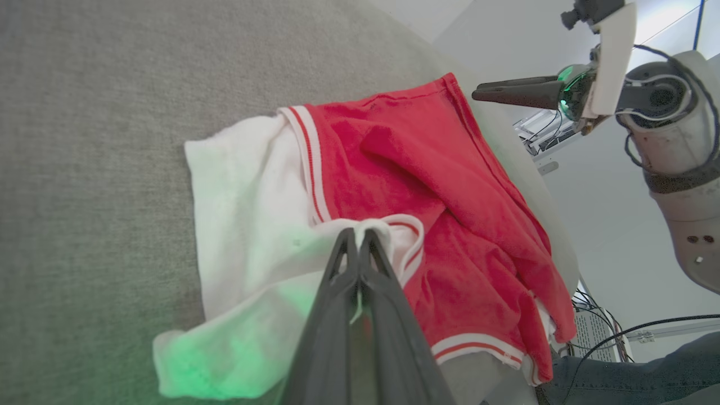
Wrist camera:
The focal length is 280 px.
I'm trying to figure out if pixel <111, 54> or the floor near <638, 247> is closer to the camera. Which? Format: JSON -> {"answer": "pixel <111, 54>"}
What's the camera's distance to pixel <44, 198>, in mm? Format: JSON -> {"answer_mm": 90}
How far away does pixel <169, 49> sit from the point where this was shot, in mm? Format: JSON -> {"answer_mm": 136}
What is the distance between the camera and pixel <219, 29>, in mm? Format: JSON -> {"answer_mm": 158}
